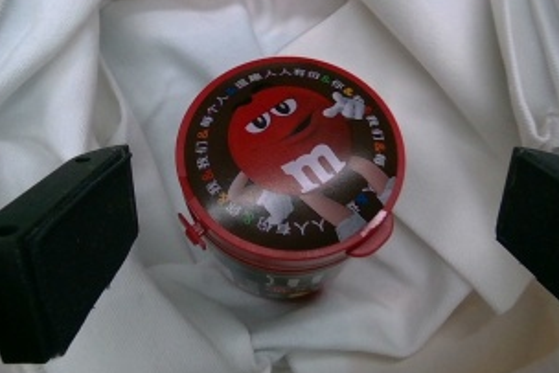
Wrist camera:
<question>For a 0.034m opening, is the round red candy tin narrow enough? Yes or no?</question>
<answer>No.</answer>
<question>From this vantage point, how far off is the round red candy tin? Use m. Leave out the unit.</question>
<answer>0.124</answer>
